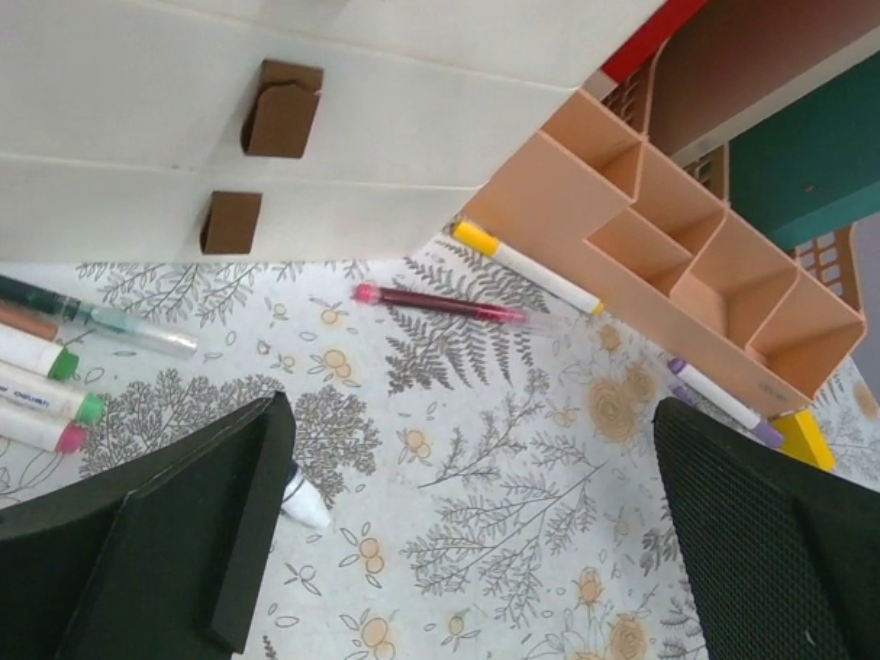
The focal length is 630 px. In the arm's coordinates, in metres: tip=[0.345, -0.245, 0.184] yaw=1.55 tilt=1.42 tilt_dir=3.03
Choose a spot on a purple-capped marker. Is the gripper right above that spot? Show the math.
Purple-capped marker: at (690, 376)
Spot straight below the gripper: (266, 530)
Error right in the picture ≈ 0.290 m
Error up in the picture ≈ 0.145 m
Picture right, in the arm's axes = (cos(yaw), sin(yaw)) = (cos(1.55), sin(1.55)) = (0.021, 1.000)
Picture up, in the arm's axes = (-sin(yaw), cos(yaw)) = (-1.000, 0.021)
Move = error right · picture right + error up · picture up = 0.290 · (0.021, 1.000) + 0.145 · (-1.000, 0.021) = (-0.139, 0.293) m
New position = tip + move = (0.345, -0.245) + (-0.139, 0.293) = (0.206, 0.048) m
Distance to move = √((-0.139)² + 0.293²) = 0.324 m
Lined up (within 0.02 m)? 0.324 ≥ 0.02, so no
